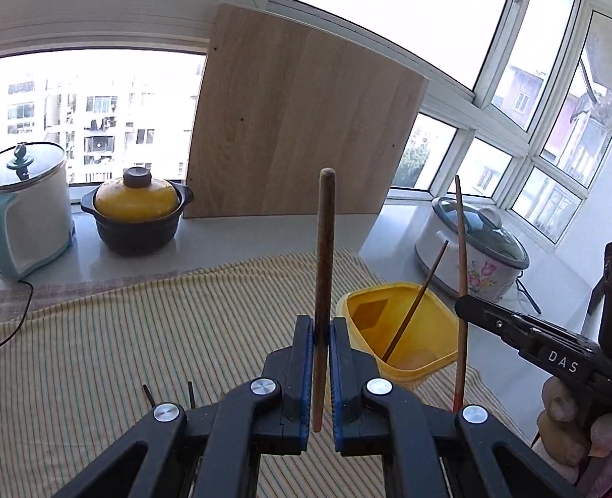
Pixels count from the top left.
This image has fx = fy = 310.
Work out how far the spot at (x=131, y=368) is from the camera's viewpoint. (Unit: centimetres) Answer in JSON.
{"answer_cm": 30.0}
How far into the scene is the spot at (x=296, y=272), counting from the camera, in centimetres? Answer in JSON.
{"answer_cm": 53.4}
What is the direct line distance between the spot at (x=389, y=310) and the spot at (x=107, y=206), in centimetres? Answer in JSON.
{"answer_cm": 42.4}
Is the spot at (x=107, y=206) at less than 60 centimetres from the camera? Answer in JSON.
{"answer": true}
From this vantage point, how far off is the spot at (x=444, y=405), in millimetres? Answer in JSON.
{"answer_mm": 378}
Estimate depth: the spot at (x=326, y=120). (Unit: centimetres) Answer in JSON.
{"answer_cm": 60.3}
